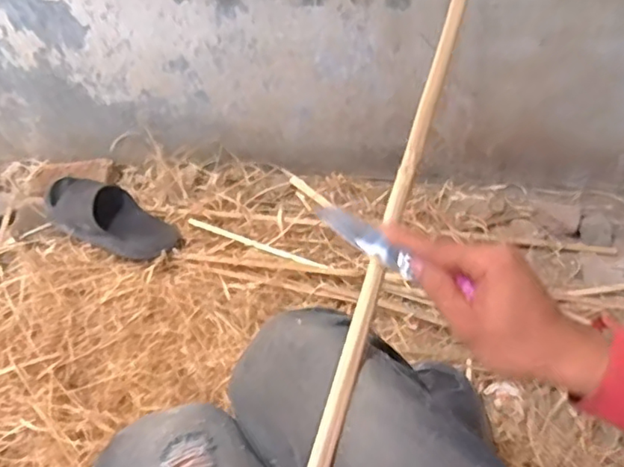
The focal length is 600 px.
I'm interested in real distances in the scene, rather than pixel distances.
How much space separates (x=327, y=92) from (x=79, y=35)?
1.489 ft

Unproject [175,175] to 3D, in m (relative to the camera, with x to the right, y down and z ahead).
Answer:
(-0.275, -0.117, 1.216)

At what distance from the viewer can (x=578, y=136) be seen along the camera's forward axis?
104.2cm

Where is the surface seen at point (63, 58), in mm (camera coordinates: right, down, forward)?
(-464, -327, 1135)

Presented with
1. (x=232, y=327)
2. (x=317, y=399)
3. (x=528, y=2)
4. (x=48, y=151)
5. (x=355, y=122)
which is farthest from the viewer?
(x=48, y=151)

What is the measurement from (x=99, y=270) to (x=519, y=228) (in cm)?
76.6

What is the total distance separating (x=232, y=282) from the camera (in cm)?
106.0

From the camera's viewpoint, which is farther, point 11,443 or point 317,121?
point 317,121

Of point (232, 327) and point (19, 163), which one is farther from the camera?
point (19, 163)

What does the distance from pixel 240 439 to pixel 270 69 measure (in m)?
0.76

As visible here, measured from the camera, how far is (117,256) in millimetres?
1119

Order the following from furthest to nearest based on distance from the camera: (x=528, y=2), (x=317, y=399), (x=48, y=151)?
(x=48, y=151)
(x=528, y=2)
(x=317, y=399)

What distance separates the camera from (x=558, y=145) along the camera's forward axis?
3.492 ft

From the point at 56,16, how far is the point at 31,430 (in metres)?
0.69

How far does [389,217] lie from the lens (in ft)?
1.47

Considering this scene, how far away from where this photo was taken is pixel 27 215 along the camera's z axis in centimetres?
119.8

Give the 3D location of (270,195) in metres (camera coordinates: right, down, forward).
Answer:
(-0.083, -0.077, 1.195)

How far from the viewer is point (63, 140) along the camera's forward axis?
1312mm

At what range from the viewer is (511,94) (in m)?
1.01

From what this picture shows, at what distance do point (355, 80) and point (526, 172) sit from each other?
378 mm

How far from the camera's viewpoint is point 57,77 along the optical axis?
3.841 feet

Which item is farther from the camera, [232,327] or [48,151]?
[48,151]

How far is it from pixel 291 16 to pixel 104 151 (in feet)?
1.82
